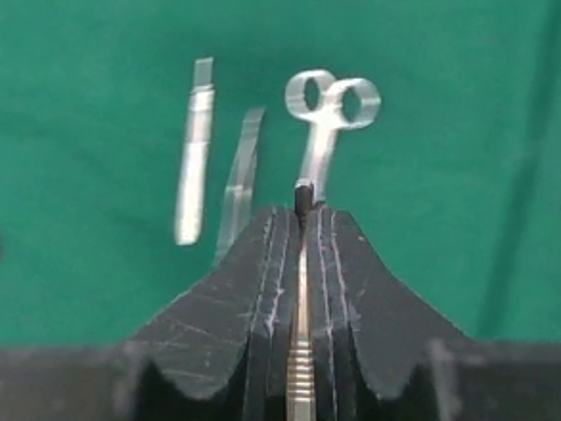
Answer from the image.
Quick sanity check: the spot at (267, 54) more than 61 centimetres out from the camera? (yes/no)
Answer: no
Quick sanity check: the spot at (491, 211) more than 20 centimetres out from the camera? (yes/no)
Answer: yes
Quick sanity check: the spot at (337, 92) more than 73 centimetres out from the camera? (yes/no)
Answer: no
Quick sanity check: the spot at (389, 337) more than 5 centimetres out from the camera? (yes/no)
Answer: yes
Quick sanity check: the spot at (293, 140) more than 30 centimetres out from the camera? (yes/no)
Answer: yes
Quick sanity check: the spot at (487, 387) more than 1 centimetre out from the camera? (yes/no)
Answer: yes
